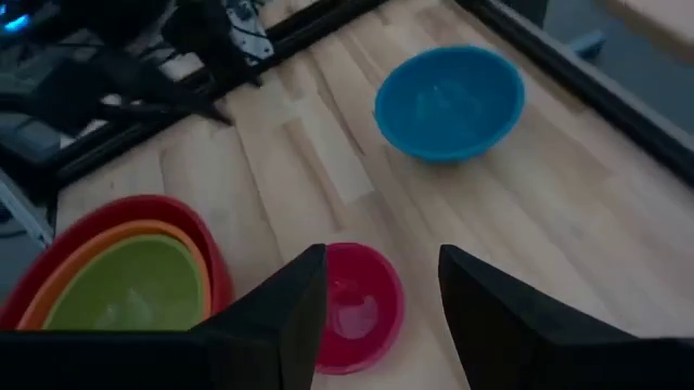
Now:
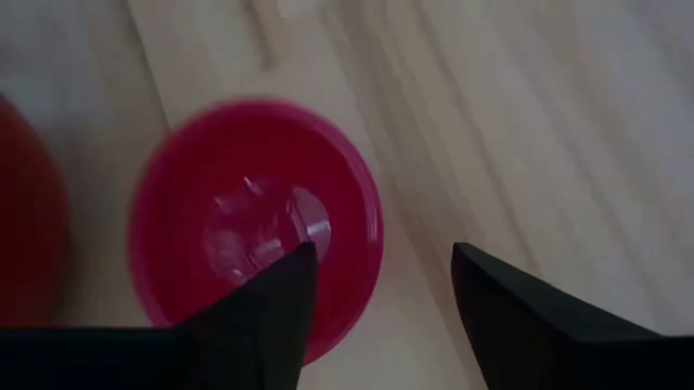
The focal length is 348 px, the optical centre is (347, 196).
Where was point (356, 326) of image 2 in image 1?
[395, 363]
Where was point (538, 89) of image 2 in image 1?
[472, 230]
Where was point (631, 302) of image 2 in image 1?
hidden
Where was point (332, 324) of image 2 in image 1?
[384, 342]
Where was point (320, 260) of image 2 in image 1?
[373, 323]
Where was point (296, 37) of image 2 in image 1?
[351, 213]
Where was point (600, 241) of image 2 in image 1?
hidden
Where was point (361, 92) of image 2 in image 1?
[387, 237]
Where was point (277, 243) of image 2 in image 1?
[349, 317]
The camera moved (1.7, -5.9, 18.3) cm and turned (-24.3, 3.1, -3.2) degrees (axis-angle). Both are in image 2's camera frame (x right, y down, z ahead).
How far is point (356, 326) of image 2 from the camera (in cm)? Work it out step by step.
Same point in image 1: (395, 363)
Lens distortion: small
Corrected for the turn = (395, 363) rotated by (24.3, -3.1, 3.2) degrees = (367, 205)
Shift in y = 205 − 326 = -121 px
Pixels from centre = 205 − 196 = 9 px
Depth = (focal length × move down − pixels from centre × move ahead) ÷ shift = (348 × (-5.9) − 9 × 18.3) ÷ (-121) = (-2053.2 − 164.7) ÷ (-121) = -2217.9 ÷ (-121) = 18.3 cm
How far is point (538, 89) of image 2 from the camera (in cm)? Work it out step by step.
Same point in image 1: (472, 230)
Lens distortion: small
Corrected for the turn = (472, 230) rotated by (24.3, -3.1, 3.2) degrees = (458, 86)
Shift in x = 458 − 538 = -80 px
Pixels from centre = 458 − 347 = 111 px
Depth = (focal length × move right − pixels from centre × move ahead) ÷ shift = (348 × 1.7 − 111 × 18.3) ÷ (-80) = (591.6 − 2031.3) ÷ (-80) = -1439.7 ÷ (-80) = 18.0 cm
